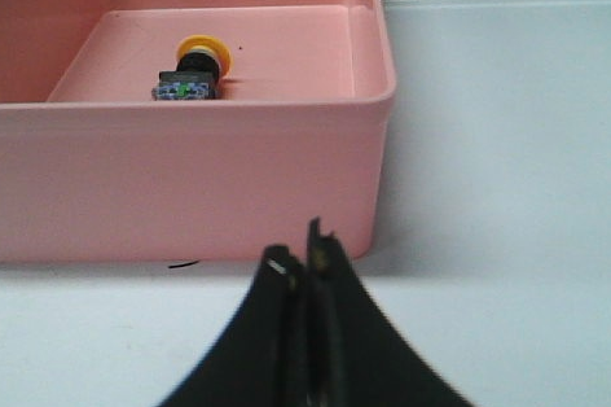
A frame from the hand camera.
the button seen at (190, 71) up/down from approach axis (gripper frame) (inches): 1.9 down
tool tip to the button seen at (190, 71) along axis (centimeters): 30.1
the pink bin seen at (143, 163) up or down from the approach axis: down
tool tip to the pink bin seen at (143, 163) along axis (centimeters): 15.7
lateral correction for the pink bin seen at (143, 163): left
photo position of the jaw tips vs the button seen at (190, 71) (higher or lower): lower
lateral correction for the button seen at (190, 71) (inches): 2.8 left
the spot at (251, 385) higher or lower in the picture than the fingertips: lower
